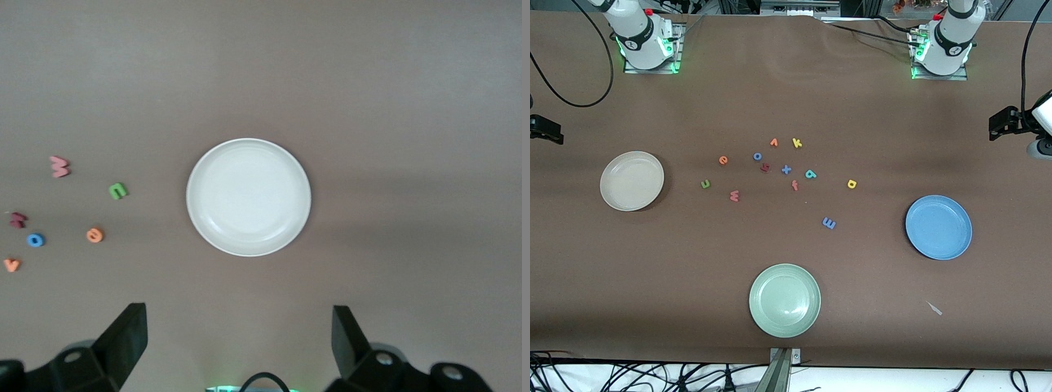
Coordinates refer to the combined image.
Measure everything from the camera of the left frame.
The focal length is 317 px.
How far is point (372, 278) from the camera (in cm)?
56.9
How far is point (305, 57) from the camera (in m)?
0.469
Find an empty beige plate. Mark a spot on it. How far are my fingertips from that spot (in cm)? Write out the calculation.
Where the fingertips would meet: at (242, 312), depth ~ 16.4 cm
Empty beige plate: at (249, 198), depth ~ 52.8 cm
Forward = object depth - fingertip depth = 52.8 - 16.4 = 36.4 cm
Right of the fingertips ~ -1.2 cm
Down from the fingertips ~ -5.8 cm
Distance = sqrt(forward**2 + right**2 + down**2) = sqrt(36.4**2 + (-1.2)**2 + (-5.8)**2) = 36.9 cm
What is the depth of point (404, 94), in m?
0.480
